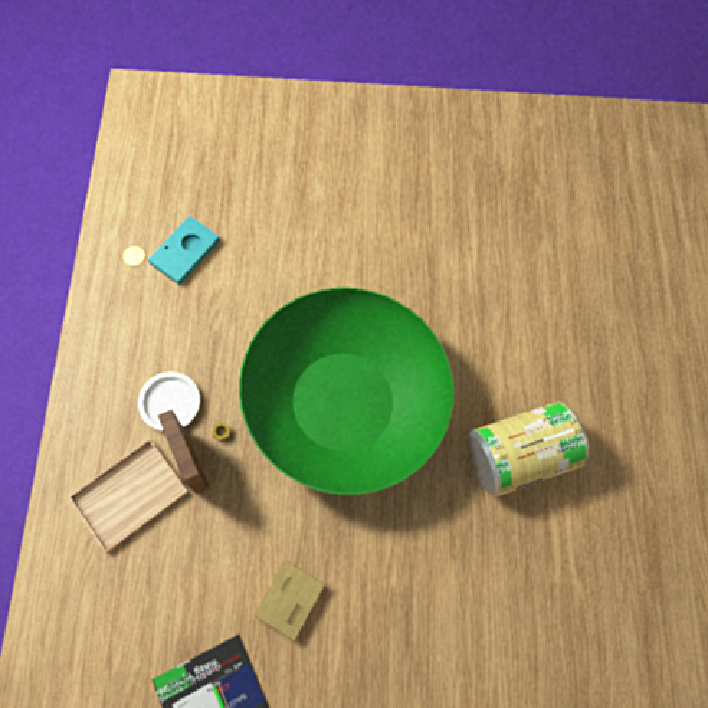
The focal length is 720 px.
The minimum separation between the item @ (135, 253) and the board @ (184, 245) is 9 mm.
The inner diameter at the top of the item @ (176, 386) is 60 mm.
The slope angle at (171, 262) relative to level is 0°.
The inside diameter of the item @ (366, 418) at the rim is 226 mm.
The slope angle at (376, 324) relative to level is 45°.
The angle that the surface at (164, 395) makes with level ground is 0°.
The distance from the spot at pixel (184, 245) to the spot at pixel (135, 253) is 61 mm.
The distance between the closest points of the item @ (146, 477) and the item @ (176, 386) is 12 mm.
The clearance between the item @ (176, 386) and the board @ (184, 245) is 114 mm.
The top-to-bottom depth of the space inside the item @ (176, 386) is 9 mm.
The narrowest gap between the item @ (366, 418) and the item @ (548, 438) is 33 mm.
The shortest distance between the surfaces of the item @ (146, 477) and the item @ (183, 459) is 7 mm.
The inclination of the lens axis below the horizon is 71°.
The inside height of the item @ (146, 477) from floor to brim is 9 mm.
